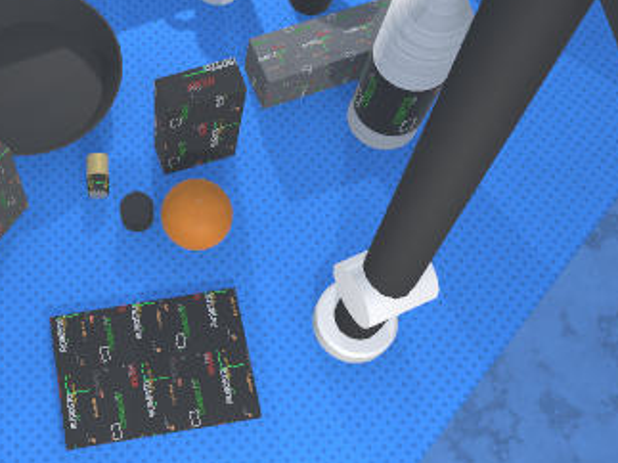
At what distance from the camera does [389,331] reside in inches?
43.35

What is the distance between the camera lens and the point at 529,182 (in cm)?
122.8

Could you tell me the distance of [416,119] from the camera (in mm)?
1149

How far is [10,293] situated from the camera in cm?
108.3

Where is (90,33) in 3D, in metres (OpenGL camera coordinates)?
(-0.277, 0.254, -1.193)

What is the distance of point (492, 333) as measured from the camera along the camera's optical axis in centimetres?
115.6

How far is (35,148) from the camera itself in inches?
45.03

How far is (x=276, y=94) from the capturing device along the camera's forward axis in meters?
1.184

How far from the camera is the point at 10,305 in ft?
3.539

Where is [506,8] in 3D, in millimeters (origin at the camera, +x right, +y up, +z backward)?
(105, 121, -540)

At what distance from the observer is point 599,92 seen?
4.215 feet
